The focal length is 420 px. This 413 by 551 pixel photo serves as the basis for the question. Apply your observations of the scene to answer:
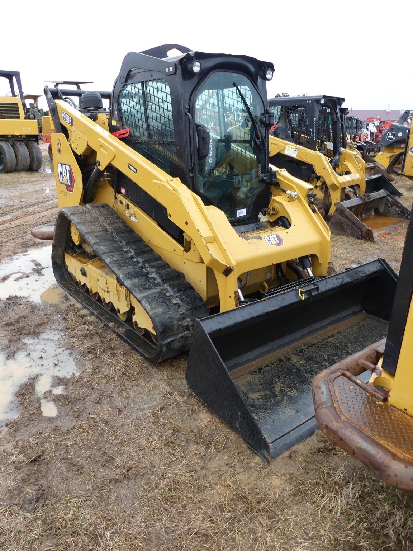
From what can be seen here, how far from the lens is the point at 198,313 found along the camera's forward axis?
10.2 feet

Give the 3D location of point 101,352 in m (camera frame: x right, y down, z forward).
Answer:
(-0.86, 0.63, 3.43)

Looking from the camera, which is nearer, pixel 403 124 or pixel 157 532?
pixel 157 532

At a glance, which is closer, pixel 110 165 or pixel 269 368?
pixel 269 368

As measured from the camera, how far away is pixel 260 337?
2975mm

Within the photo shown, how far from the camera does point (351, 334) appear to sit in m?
3.28

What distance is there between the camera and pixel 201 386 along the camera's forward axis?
2666mm

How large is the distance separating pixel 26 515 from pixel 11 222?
22.2ft

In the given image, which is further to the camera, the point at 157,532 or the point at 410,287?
the point at 157,532

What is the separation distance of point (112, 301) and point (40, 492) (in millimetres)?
1777

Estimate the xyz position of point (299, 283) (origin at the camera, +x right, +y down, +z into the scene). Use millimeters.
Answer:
(769, 64, 3453)

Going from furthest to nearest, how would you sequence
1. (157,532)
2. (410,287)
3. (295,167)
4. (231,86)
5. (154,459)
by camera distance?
(295,167)
(231,86)
(154,459)
(157,532)
(410,287)

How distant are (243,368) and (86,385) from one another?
116cm

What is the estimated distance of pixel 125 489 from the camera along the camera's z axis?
7.03 feet

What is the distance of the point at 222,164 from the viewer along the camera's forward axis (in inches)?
138

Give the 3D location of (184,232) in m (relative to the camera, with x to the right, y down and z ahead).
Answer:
(-0.17, -0.33, 3.21)

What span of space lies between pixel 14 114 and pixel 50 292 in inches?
416

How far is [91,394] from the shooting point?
2.92 metres

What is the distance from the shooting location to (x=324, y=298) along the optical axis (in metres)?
3.30

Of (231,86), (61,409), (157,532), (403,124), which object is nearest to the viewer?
(157,532)

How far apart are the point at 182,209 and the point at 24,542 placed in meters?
2.15

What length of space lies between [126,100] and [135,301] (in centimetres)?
191

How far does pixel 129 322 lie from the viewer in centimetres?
365
